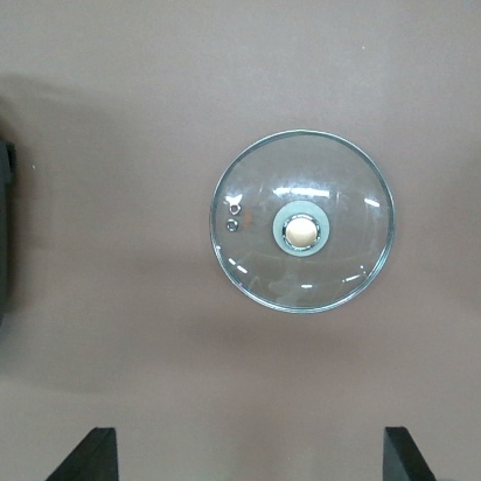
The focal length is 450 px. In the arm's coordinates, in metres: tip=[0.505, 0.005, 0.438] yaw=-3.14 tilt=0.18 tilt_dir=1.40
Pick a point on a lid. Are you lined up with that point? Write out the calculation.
Lid: at (301, 221)
Where the gripper would land: (282, 227)
Gap right in the image ≈ 0.024 m
Gap up in the image ≈ 0.010 m
Image right, in the arm's axes = (cos(yaw), sin(yaw)) = (cos(-3.14), sin(-3.14)) = (-1.000, -0.002)
Image up, in the arm's axes = (-sin(yaw), cos(yaw)) = (0.002, -1.000)
Move = gap right · image right + gap up · image up = 0.024 · (-1.000, -0.002) + 0.010 · (0.002, -1.000) = (-0.024, -0.010) m
Target = tip + move = (0.505, 0.005) + (-0.024, -0.010) = (0.481, -0.005) m
Distance to move = √((-0.024)² + (-0.010)²) = 0.026 m
Lined up (within 0.02 m)? 0.026 ≥ 0.02, so no
